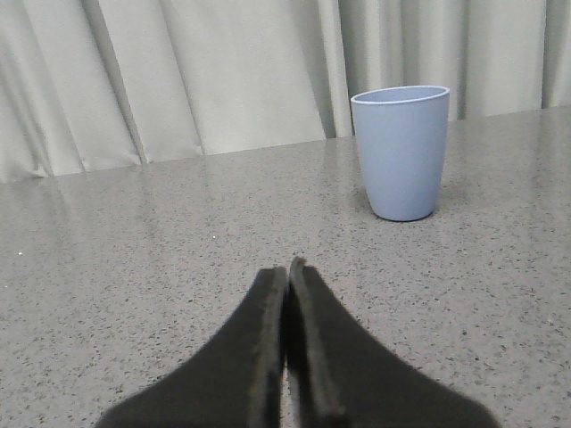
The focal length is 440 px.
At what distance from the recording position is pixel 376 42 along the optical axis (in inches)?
25.64

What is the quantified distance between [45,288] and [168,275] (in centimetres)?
9.8

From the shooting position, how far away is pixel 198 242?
1.277ft

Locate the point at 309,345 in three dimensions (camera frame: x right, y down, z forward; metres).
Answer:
(0.004, 0.027, 0.078)

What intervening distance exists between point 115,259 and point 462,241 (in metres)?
0.28

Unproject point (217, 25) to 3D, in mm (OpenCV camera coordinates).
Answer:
(-98, -241, 626)

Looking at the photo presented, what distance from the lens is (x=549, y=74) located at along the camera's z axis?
2.330 ft

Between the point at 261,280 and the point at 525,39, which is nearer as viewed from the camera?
the point at 261,280

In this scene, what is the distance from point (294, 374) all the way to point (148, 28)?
1.999ft

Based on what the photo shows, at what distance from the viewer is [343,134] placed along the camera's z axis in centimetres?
70.1

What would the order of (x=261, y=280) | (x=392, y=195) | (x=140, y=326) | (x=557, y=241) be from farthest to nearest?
(x=392, y=195) → (x=557, y=241) → (x=140, y=326) → (x=261, y=280)

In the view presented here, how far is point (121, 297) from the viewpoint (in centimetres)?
31.8

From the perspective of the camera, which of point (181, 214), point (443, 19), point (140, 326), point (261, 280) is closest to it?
point (261, 280)

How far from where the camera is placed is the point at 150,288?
0.33m

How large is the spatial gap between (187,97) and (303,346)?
0.62 m

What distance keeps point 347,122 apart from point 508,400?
542 millimetres

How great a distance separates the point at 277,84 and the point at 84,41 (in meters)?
0.27

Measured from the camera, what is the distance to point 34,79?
2.051ft

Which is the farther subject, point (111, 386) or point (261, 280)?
point (111, 386)

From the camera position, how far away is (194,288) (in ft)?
1.04

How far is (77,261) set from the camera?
38.3 centimetres

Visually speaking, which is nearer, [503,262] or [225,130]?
[503,262]

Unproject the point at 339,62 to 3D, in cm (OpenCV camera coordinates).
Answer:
(8.0, -19.8, 66.2)
